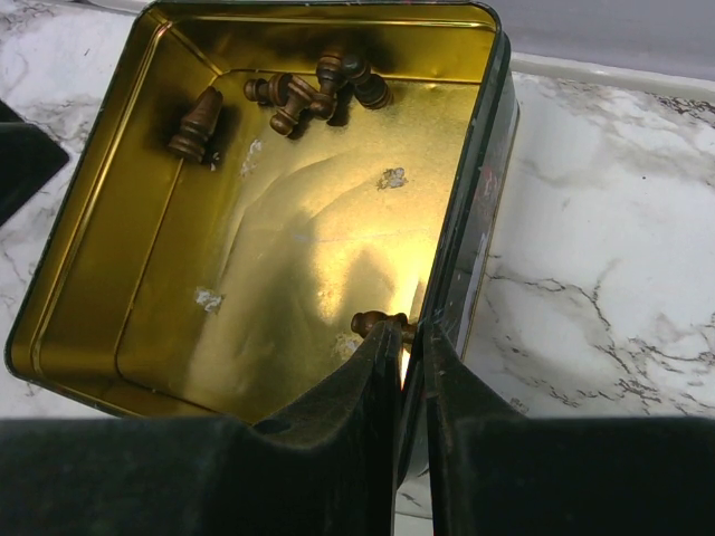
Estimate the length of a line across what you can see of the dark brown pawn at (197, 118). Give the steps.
Actual size ≈ 4.0 cm
Endpoints: (182, 158), (211, 86)
Size in the image = sqrt((211 - 182)^2 + (158 - 86)^2) = 78 px
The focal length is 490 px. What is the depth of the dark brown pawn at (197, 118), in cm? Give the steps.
Distance from the camera = focal length * actual size / size in the image = 490 * 4.0 / 78 = 25.1 cm
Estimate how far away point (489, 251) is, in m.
0.202
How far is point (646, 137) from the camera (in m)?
0.195
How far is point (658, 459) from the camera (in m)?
0.032
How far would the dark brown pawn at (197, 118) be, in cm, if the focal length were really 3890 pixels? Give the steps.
Distance from the camera = focal length * actual size / size in the image = 3890 * 4.0 / 78 = 199.5 cm
